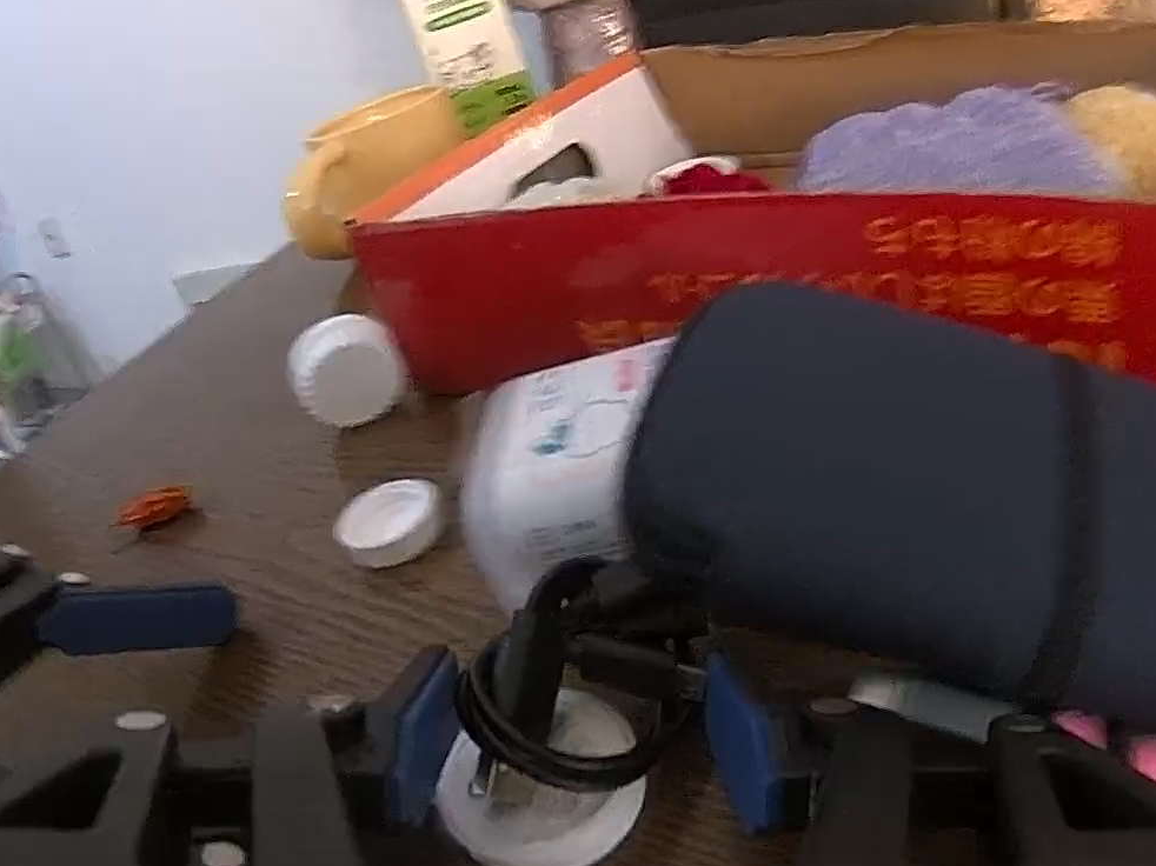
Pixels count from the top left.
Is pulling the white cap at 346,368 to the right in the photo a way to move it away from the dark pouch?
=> No.
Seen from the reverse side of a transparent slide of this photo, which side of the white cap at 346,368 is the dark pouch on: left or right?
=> Left.
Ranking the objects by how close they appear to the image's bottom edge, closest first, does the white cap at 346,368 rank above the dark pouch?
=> No.
